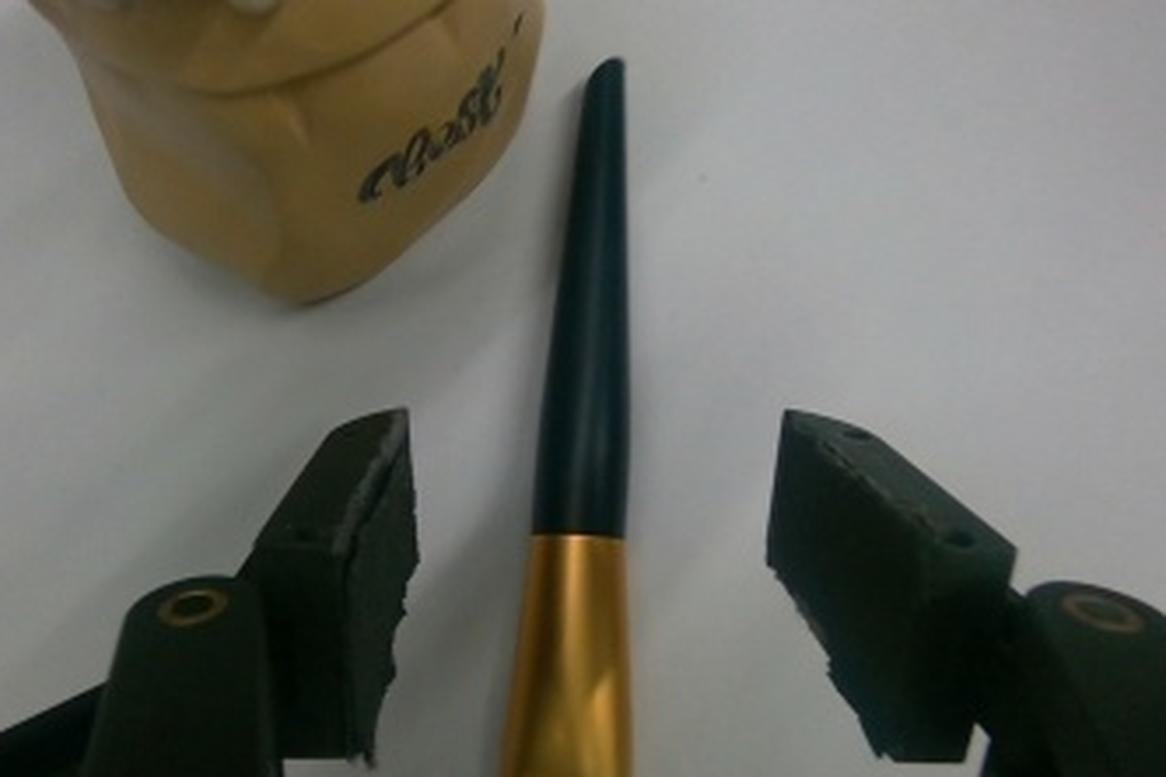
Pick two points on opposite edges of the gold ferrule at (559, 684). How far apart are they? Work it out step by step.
Physical span ~ 1.9 cm
Opposite edges: (512, 684), (628, 684)
Apparent span = 628 - 512 = 116 px
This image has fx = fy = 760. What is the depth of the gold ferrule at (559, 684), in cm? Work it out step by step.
Depth = focal length * physical span / apparent span = 760 * 1.9 / 116 = 12.4 cm
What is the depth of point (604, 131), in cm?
15.4
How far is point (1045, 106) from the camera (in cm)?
17.2
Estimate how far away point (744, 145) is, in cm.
16.6
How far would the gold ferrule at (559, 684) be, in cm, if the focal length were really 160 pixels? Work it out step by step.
Depth = focal length * physical span / apparent span = 160 * 1.9 / 116 = 2.6 cm
